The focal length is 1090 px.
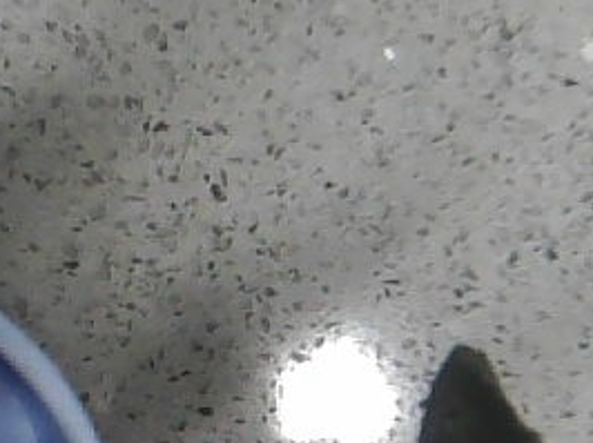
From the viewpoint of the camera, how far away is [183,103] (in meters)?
0.221

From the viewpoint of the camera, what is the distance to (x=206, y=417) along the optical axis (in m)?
0.217

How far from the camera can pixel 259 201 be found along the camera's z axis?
0.222 metres

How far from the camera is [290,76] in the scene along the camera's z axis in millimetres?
225

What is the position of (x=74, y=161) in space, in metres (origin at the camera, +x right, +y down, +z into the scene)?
(-0.045, -0.012, 0.217)

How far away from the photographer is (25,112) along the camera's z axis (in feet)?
0.709

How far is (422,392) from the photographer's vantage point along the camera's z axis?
0.734ft

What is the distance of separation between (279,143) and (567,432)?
8.1 cm

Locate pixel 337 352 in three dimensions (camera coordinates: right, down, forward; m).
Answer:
(0.008, 0.026, 0.222)

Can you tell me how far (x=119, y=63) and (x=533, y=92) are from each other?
85 millimetres

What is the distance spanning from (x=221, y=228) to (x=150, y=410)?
39mm

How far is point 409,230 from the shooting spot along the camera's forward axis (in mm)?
226

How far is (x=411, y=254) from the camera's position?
8.88 inches

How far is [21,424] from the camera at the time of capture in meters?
0.210

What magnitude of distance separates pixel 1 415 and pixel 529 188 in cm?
11.6

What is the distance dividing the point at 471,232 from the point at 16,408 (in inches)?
3.85

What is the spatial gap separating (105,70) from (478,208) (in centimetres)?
8.0

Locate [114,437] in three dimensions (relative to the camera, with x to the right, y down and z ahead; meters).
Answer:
(-0.036, 0.043, 0.214)
